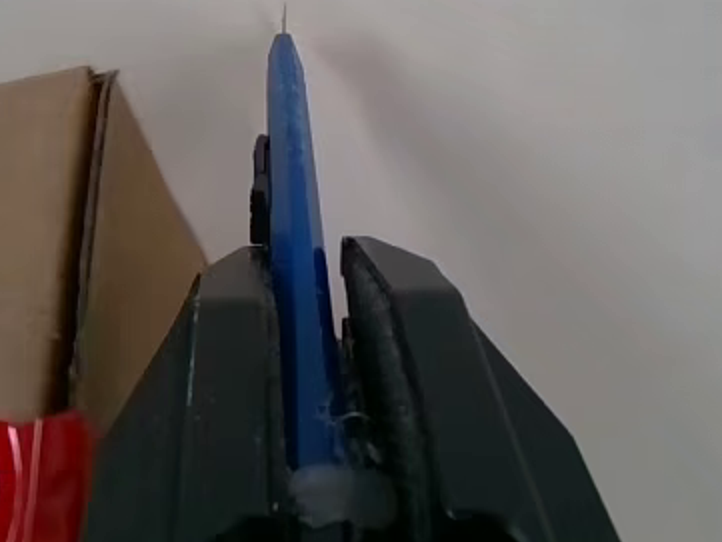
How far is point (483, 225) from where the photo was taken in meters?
0.165

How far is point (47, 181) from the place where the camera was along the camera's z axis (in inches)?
4.29

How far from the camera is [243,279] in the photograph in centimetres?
8.0

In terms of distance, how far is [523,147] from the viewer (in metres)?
0.173

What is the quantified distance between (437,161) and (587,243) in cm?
3.7

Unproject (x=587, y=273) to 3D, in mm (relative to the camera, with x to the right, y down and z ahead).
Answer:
(42, 0, 156)

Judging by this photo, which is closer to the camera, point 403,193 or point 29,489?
point 29,489

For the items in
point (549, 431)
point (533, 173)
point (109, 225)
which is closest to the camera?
point (549, 431)

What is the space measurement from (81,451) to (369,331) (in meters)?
0.036

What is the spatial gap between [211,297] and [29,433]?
2.8 centimetres

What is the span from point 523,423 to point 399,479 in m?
0.011

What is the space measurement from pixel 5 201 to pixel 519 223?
0.100 meters

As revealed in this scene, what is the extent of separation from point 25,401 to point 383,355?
48 millimetres

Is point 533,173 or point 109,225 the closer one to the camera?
point 109,225

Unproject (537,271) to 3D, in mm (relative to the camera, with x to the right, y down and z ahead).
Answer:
(34, 0, 158)

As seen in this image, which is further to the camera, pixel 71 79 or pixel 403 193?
pixel 403 193

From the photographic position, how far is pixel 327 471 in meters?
0.064

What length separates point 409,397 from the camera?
0.214 ft

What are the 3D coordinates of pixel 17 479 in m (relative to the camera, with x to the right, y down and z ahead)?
(-0.037, 0.022, 0.083)

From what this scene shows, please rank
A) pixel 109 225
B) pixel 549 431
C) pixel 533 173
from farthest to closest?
pixel 533 173 > pixel 109 225 > pixel 549 431

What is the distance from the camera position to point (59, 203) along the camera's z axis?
4.19 inches

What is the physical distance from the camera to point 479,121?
0.179 meters

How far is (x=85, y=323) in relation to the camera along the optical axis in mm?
97
